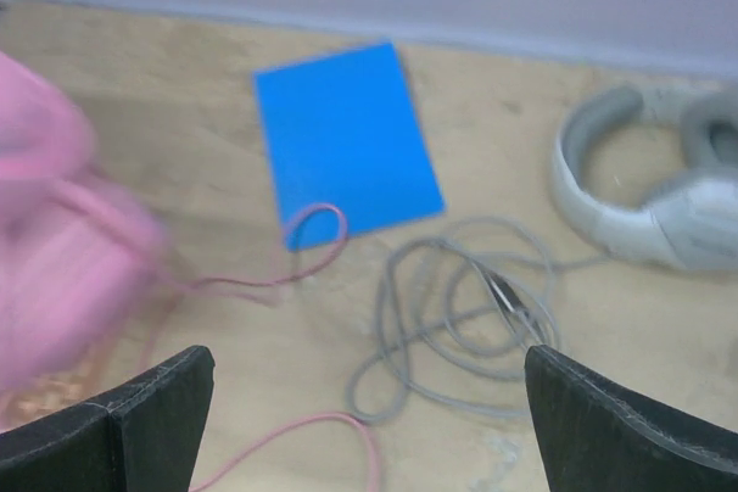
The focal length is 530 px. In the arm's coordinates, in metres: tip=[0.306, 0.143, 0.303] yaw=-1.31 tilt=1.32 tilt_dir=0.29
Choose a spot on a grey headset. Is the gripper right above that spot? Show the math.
Grey headset: pixel (717, 219)
Spot straight below the gripper: (417, 474)
Gap right in the image ≈ 0.236 m
Gap up in the image ≈ 0.172 m
Image right, in the arm's axes = (cos(yaw), sin(yaw)) = (cos(-1.31), sin(-1.31)) = (0.258, -0.966)
Image up, in the arm's axes = (-sin(yaw), cos(yaw)) = (0.966, 0.258)
Move = gap right × image right + gap up × image up = 0.236 × (0.258, -0.966) + 0.172 × (0.966, 0.258) = (0.227, -0.184) m
New position = tip + move = (0.306, 0.143) + (0.227, -0.184) = (0.533, -0.041) m
Distance to move = √(0.227² + (-0.184)²) = 0.292 m
Lined up (within 0.02 m)? 0.292 ≥ 0.02, so no
